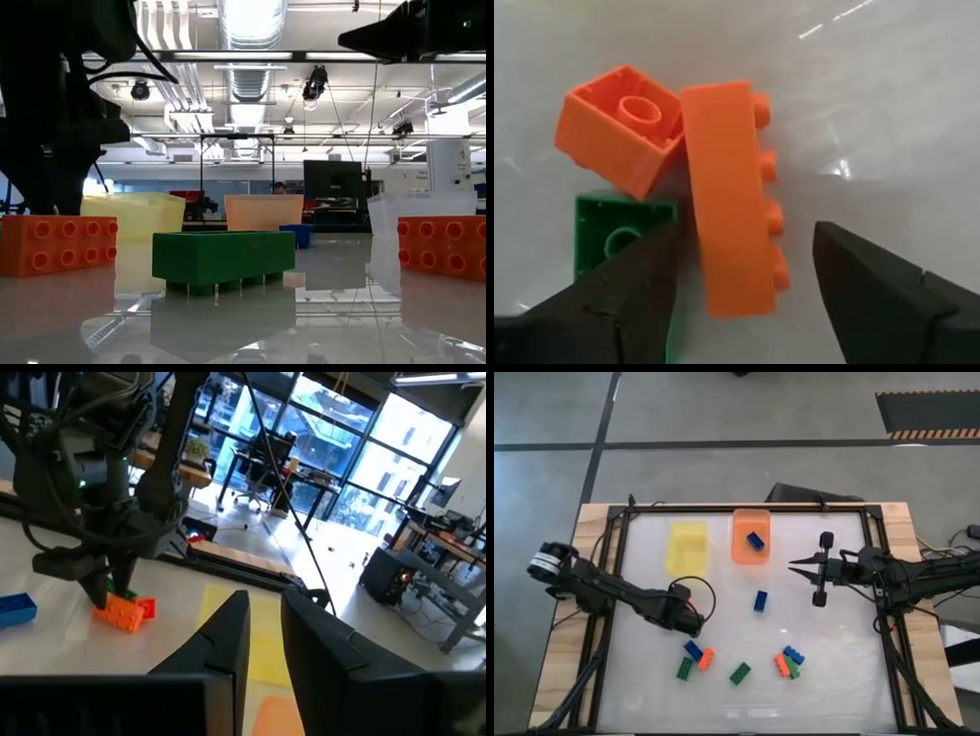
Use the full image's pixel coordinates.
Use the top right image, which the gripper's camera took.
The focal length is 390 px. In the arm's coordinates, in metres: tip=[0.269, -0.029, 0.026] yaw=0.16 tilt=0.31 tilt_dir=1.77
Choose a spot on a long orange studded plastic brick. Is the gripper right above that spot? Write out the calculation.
Long orange studded plastic brick: at (733, 199)
Going straight down, the gripper lands at: (748, 236)
Error right in the image ≈ -0.004 m
Error up in the image ≈ 0.011 m
Image right, in the arm's axes = (cos(yaw), sin(yaw)) = (cos(0.16), sin(0.16)) = (0.987, 0.159)
Image up, in the arm's axes = (-sin(yaw), cos(yaw)) = (-0.159, 0.987)
Move = error right × image right + error up × image up = -0.004 × (0.987, 0.159) + 0.011 × (-0.159, 0.987) = (-0.006, 0.010) m
New position = tip + move = (0.269, -0.029) + (-0.006, 0.010) = (0.263, -0.019) m
Distance to move = √((-0.006)² + 0.010²) = 0.012 m
Lined up (within 0.02 m)? 0.012 < 0.02, so yes
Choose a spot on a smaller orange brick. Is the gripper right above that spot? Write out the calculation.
Smaller orange brick: at (619, 129)
Going straight down, the gripper lands at: (748, 236)
Error right in the image ≈ -0.035 m
Error up in the image ≈ 0.030 m
Image right, in the arm's axes = (cos(yaw), sin(yaw)) = (cos(0.16), sin(0.16)) = (0.987, 0.159)
Image up, in the arm's axes = (-sin(yaw), cos(yaw)) = (-0.159, 0.987)
Move = error right × image right + error up × image up = -0.035 × (0.987, 0.159) + 0.030 × (-0.159, 0.987) = (-0.039, 0.024) m
New position = tip + move = (0.269, -0.029) + (-0.039, 0.024) = (0.230, -0.005) m
Distance to move = √((-0.039)² + 0.024²) = 0.046 m
Lined up (within 0.02 m)? 0.046 ≥ 0.02, so no
